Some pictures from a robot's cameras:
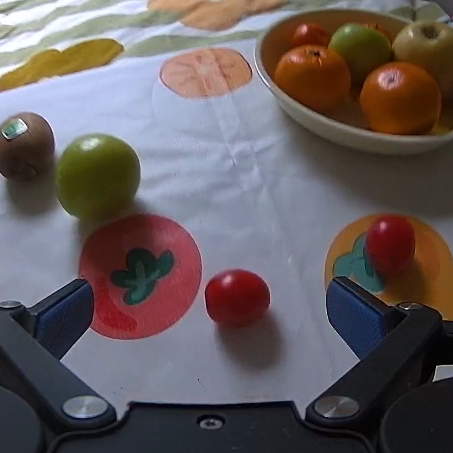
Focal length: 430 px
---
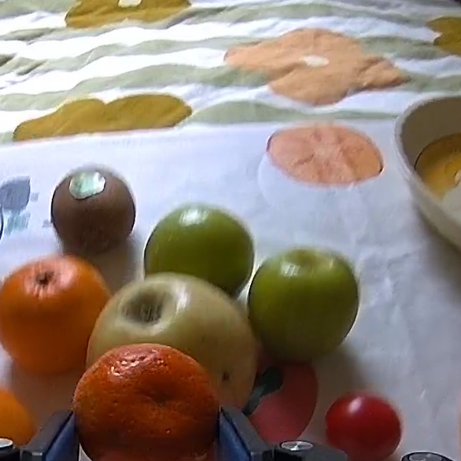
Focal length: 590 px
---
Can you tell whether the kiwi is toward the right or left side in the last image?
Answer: left
